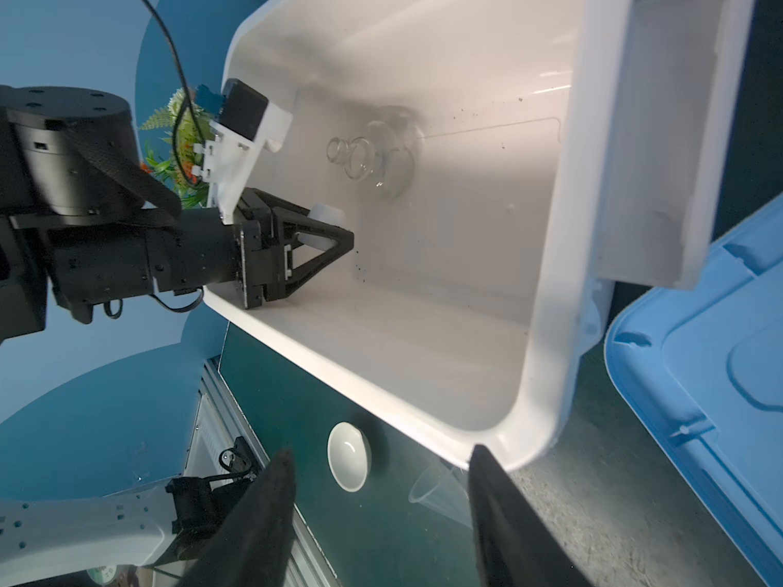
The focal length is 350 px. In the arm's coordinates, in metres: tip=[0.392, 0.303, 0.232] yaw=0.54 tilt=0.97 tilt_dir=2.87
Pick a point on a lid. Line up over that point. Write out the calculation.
Lid: pixel (737, 360)
Going straight down, the gripper lands at: (460, 432)
Gap right in the image ≈ 0.075 m
Gap up in the image ≈ 0.018 m
Image right, in the arm's axes = (cos(yaw), sin(yaw)) = (cos(0.54), sin(0.54)) = (0.858, 0.514)
Image up, in the arm's axes = (-sin(yaw), cos(yaw)) = (-0.514, 0.858)
Move = gap right × image right + gap up × image up = 0.075 × (0.858, 0.514) + 0.018 × (-0.514, 0.858) = (0.055, 0.054) m
New position = tip + move = (0.392, 0.303) + (0.055, 0.054) = (0.447, 0.357) m
Distance to move = √(0.055² + 0.054²) = 0.077 m
Lined up before moving (within 0.02 m)? 0.077 ≥ 0.02, so no
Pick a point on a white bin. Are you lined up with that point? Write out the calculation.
White bin: pixel (593, 130)
Going straight down, the gripper lands at: (460, 432)
Gap right in the image ≈ 0.051 m
Gap up in the image ≈ 0.089 m
Image right, in the arm's axes = (cos(yaw), sin(yaw)) = (cos(0.54), sin(0.54)) = (0.858, 0.514)
Image up, in the arm's axes = (-sin(yaw), cos(yaw)) = (-0.514, 0.858)
Move = gap right × image right + gap up × image up = 0.051 × (0.858, 0.514) + 0.089 × (-0.514, 0.858) = (-0.002, 0.103) m
New position = tip + move = (0.392, 0.303) + (-0.002, 0.103) = (0.390, 0.406) m
Distance to move = √((-0.002)² + 0.103²) = 0.103 m
Lined up (within 0.02 m)? 0.103 ≥ 0.02, so no
